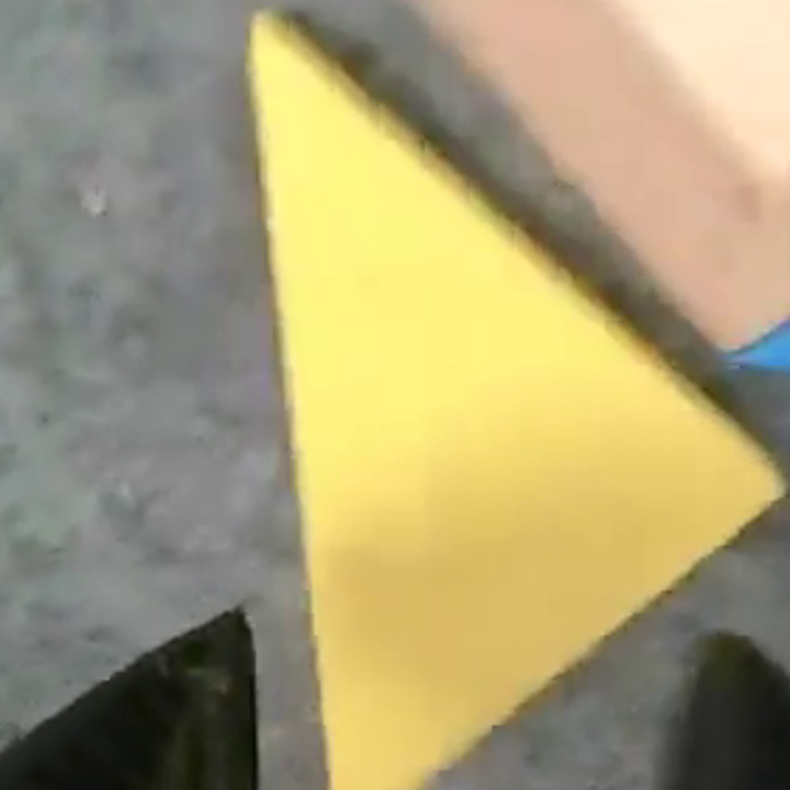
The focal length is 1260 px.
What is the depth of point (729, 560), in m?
0.142
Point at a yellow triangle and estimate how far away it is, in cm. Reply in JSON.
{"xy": [462, 442], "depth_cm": 12.7}
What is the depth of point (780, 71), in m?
0.113
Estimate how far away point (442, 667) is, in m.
0.139
